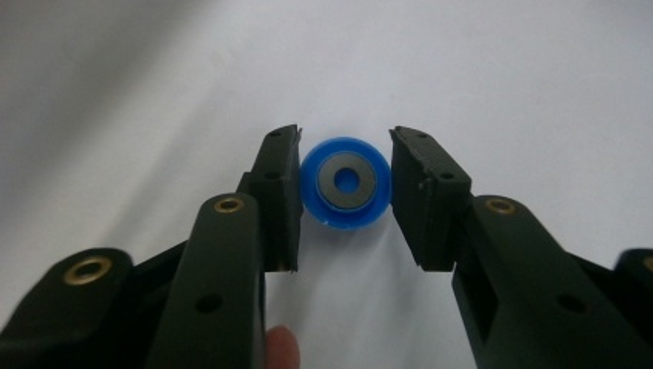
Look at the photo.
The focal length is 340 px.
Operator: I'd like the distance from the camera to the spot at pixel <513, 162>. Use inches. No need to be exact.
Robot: 5 inches.
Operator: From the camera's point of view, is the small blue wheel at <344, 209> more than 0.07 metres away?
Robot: Yes.
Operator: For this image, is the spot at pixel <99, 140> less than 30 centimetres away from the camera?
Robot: Yes.
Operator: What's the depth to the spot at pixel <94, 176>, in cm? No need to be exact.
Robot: 12 centimetres.
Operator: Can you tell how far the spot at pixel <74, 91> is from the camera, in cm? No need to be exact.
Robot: 13 centimetres.
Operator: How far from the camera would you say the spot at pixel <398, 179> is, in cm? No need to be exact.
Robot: 10 centimetres.
